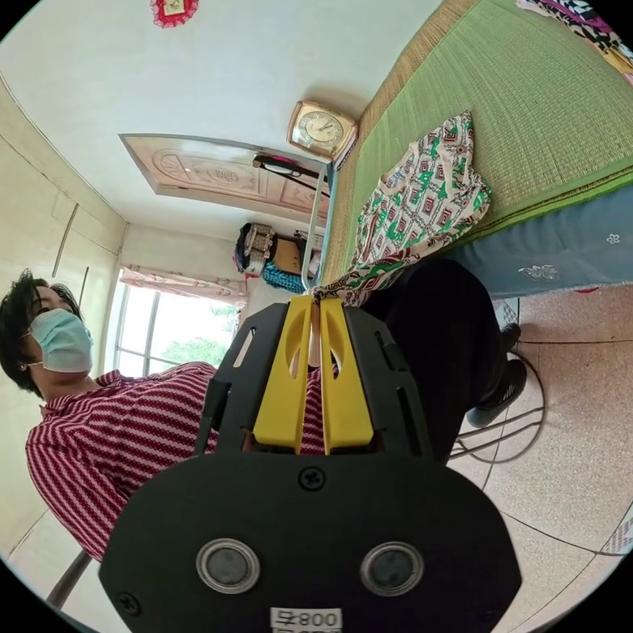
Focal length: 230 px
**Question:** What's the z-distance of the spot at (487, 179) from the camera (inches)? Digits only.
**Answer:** 12.5

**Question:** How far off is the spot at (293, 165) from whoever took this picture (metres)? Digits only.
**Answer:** 1.630

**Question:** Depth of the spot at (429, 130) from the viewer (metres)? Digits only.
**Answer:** 0.509

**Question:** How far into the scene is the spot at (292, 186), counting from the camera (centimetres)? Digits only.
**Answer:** 209.9

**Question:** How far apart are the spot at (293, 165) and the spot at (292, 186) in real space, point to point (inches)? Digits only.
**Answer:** 18.9

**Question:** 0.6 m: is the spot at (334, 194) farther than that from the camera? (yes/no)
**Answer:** yes

